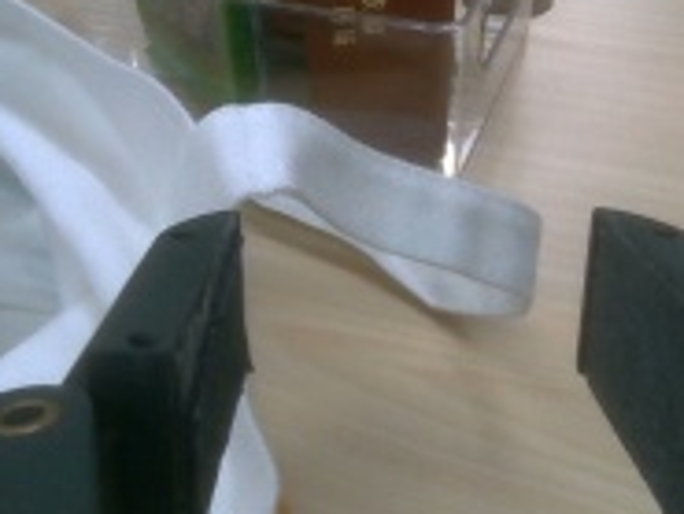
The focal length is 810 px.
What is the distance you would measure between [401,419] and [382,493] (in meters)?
0.025

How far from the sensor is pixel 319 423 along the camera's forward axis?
0.247m

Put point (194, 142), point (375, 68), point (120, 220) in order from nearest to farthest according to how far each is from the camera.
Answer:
point (194, 142)
point (120, 220)
point (375, 68)

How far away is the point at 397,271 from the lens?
0.933 feet

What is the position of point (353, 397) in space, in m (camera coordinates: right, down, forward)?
(0.004, 0.043, 0.253)

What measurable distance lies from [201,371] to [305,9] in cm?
22.3

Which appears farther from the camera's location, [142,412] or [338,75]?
[338,75]

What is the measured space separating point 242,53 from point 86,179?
0.444 feet

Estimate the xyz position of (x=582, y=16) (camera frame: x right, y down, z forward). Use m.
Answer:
(0.128, -0.128, 0.420)

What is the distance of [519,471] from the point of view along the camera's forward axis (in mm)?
232

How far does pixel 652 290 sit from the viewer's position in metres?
0.083

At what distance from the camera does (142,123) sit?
172 millimetres

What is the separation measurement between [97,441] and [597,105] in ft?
1.094

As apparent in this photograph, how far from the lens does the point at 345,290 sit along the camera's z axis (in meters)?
0.286

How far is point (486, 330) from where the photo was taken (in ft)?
0.884

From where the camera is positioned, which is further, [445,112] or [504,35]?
[504,35]

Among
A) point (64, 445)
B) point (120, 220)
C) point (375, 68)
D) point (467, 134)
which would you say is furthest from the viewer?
point (467, 134)

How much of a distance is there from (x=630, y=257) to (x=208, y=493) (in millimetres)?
51

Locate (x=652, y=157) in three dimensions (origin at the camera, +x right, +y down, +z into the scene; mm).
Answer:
(129, -42, 331)

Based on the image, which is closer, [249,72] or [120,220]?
[120,220]

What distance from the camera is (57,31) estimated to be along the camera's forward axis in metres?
0.179

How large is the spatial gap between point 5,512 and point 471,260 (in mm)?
138

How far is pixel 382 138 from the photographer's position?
31.5 cm
